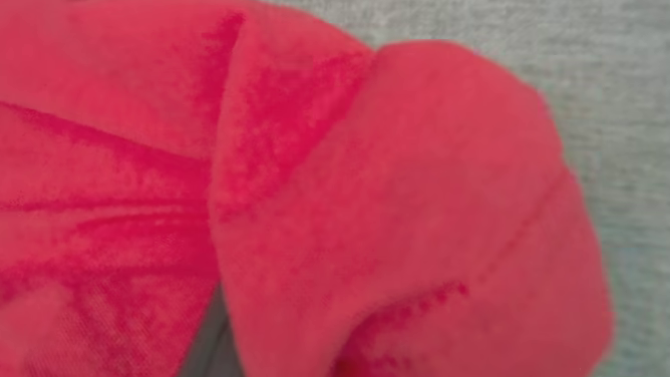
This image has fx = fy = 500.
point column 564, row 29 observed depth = 9.2 cm
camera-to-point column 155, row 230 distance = 11.6 cm
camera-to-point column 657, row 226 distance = 8.9 cm
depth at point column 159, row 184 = 11.4 cm
